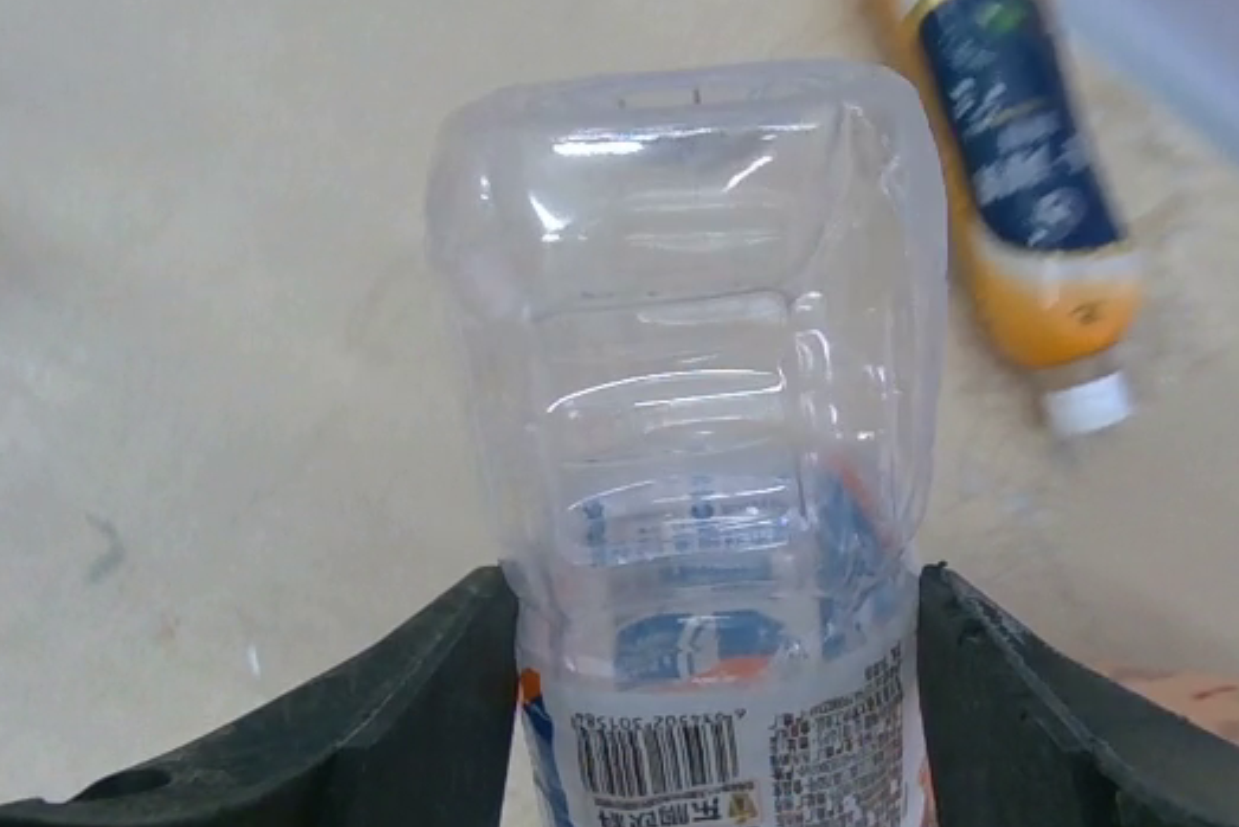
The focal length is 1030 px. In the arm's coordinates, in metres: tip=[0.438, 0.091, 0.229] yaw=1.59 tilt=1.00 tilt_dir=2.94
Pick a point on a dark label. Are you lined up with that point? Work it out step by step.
Dark label: at (993, 58)
Spot straight below the gripper: (717, 646)
Offset right in the image ≈ 0.154 m
Offset up in the image ≈ 0.203 m
Image right, in the arm's axes = (cos(yaw), sin(yaw)) = (cos(1.59), sin(1.59)) = (-0.019, 1.000)
Image up, in the arm's axes = (-sin(yaw), cos(yaw)) = (-1.000, -0.019)
Move = offset right * image right + offset up * image up = 0.154 * (-0.019, 1.000) + 0.203 * (-1.000, -0.019) = (-0.206, 0.150) m
Goal = tip + move = (0.438, 0.091) + (-0.206, 0.150) = (0.232, 0.241) m
Distance to move = sqrt((-0.206)^2 + 0.150^2) = 0.255 m
Lined up (within 0.02 m)? 0.255 >= 0.02, so no
